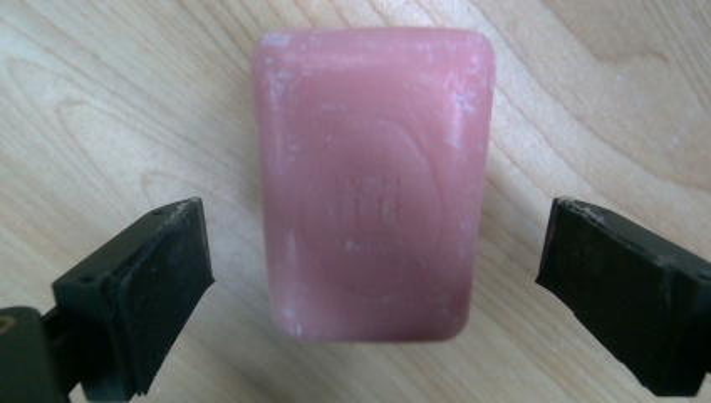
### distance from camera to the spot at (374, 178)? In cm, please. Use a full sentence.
By my estimate, the spot at (374, 178) is 7.6 cm from the camera.

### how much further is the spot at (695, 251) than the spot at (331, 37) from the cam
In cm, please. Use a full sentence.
Along the optical axis, the spot at (695, 251) lies beyond the spot at (331, 37) by 4.3 cm.

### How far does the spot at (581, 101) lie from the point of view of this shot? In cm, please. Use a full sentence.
From the viewpoint of this photo, the spot at (581, 101) is 9.9 cm away.

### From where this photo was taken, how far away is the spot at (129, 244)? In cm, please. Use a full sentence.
Along the camera's viewing axis, the spot at (129, 244) is 6.6 cm out.

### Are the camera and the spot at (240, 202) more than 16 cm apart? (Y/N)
N

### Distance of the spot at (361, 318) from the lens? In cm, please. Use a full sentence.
The estimated depth of the spot at (361, 318) from the camera is 8.5 cm.

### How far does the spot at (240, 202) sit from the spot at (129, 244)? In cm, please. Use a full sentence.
Between the spot at (129, 244) and the spot at (240, 202), the distance is 4.3 cm.

